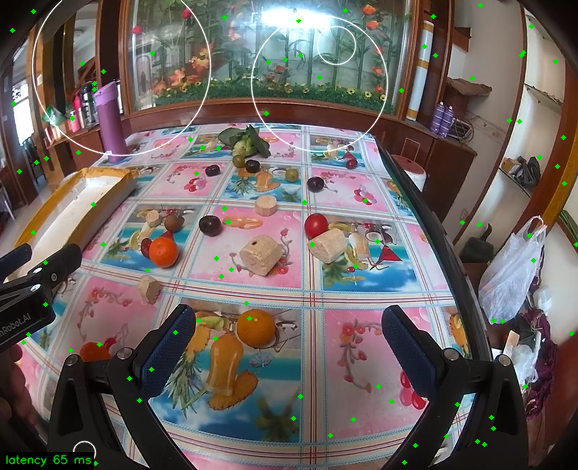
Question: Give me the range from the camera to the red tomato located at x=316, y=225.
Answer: Depth: 262mm.

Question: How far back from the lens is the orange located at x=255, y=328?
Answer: It's about 166mm away.

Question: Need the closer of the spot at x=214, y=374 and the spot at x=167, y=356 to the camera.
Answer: The spot at x=167, y=356, by the look of it.

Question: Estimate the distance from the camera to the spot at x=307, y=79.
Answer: 1057mm.

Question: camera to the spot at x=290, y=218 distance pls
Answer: Somewhere near 303mm.

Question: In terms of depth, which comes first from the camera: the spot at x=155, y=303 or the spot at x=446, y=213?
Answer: Pretty sure it's the spot at x=155, y=303.

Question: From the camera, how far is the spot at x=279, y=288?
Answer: I'd say 224mm.

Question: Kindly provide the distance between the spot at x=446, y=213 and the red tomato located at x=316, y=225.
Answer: They're about 1615mm apart.

